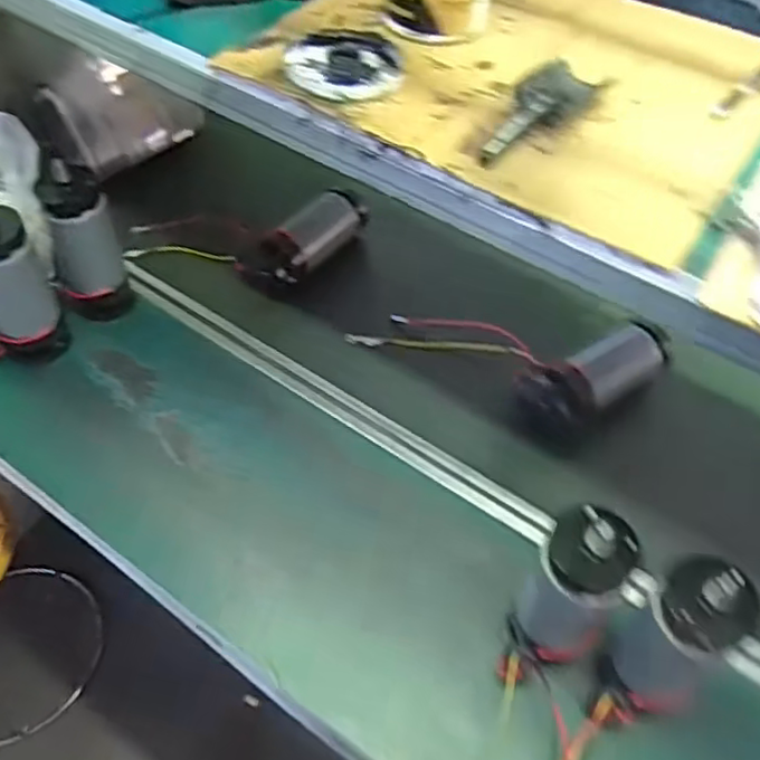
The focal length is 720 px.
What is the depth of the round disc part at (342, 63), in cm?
72.9
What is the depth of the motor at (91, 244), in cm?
96.5
